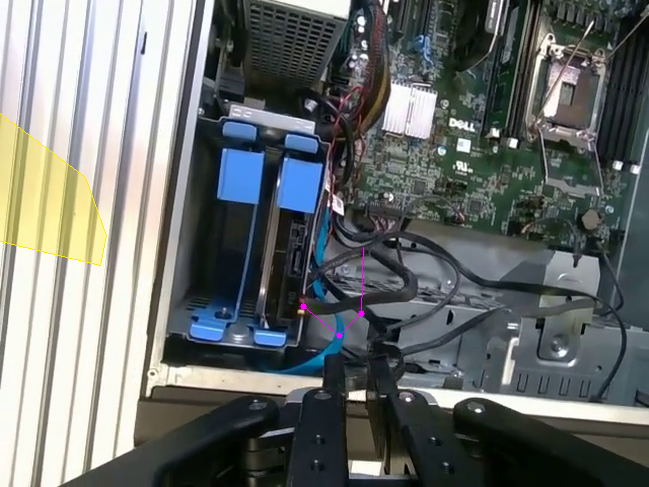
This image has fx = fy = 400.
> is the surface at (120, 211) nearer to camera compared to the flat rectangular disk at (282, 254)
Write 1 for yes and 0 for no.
0
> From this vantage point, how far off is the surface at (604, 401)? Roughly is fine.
The camera is 32 cm from the surface at (604, 401).
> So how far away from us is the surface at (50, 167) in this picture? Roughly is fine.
Depth: 33 cm.
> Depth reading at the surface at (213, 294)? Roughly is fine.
29 cm, roughly.
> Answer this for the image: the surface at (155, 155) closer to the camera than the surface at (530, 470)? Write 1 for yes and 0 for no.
0
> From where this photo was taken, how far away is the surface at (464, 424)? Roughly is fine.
Its depth is about 10 cm.
